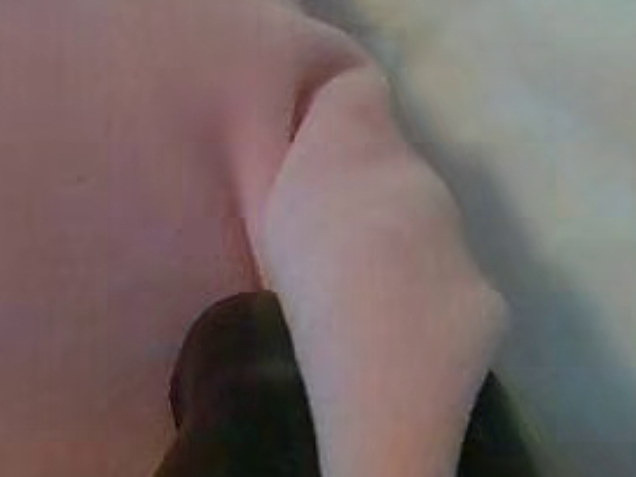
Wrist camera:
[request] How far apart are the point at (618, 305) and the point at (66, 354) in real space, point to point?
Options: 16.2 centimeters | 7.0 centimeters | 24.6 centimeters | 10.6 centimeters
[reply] 7.0 centimeters
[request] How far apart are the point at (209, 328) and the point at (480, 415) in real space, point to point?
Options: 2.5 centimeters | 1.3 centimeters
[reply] 2.5 centimeters
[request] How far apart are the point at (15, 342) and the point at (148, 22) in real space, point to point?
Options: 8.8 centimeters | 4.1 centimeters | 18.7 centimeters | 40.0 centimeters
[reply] 4.1 centimeters
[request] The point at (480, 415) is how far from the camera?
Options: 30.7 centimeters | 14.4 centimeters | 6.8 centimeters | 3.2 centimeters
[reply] 6.8 centimeters
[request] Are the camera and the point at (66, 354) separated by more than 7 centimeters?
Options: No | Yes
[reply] Yes
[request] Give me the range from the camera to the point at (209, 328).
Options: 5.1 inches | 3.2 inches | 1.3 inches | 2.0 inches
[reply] 3.2 inches
